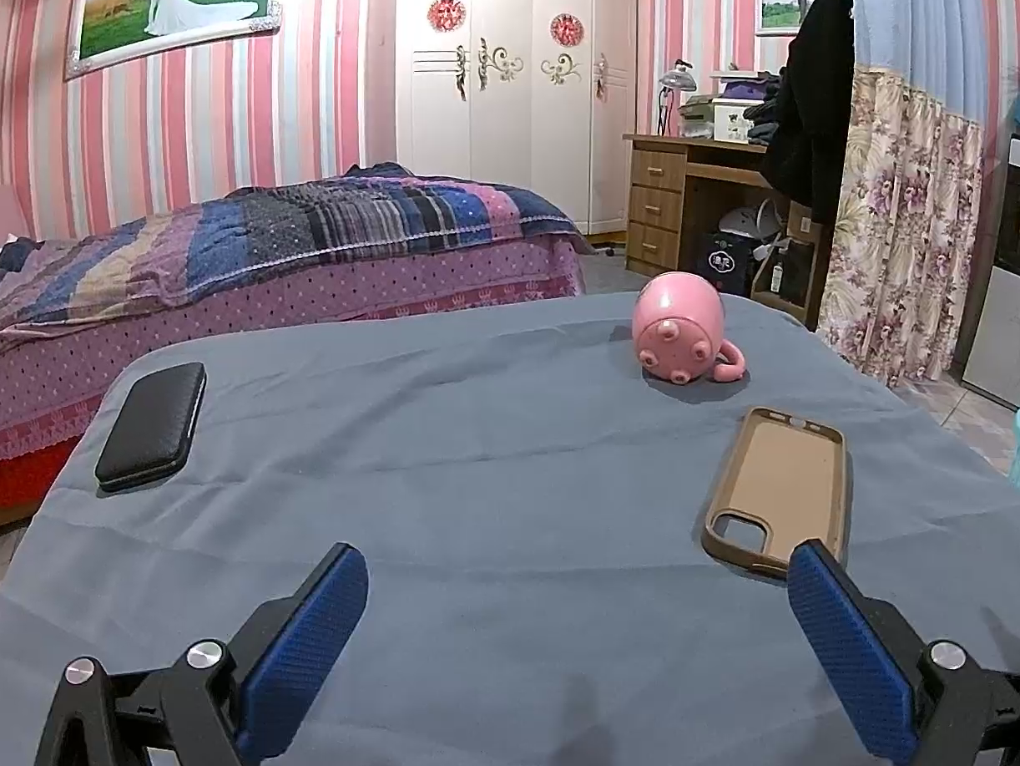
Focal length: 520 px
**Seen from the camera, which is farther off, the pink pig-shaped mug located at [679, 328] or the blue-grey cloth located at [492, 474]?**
the pink pig-shaped mug

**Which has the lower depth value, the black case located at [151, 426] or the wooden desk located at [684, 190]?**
the black case

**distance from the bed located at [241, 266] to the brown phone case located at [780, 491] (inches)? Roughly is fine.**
about 44 inches

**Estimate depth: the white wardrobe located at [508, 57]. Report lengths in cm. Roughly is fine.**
about 236 centimeters

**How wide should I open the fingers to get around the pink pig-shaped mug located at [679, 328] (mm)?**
about 79 millimeters

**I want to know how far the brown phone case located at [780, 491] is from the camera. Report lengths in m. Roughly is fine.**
about 0.29 meters

